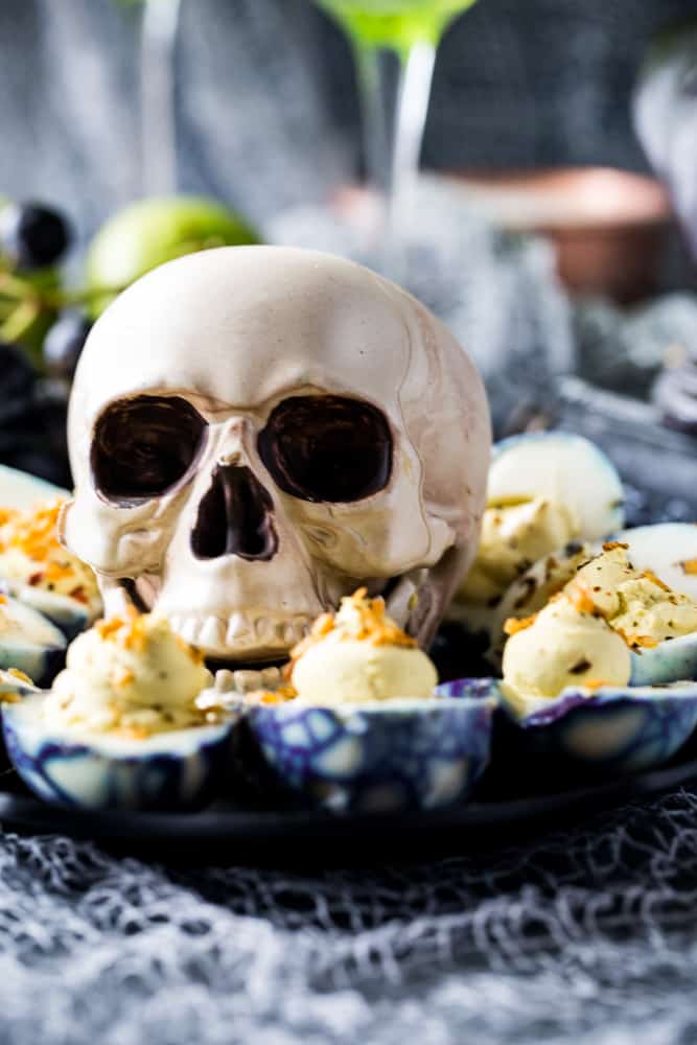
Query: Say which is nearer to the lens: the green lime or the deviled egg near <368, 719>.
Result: deviled egg
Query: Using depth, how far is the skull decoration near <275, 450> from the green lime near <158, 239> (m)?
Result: 0.350
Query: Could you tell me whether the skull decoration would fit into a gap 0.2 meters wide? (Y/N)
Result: Y
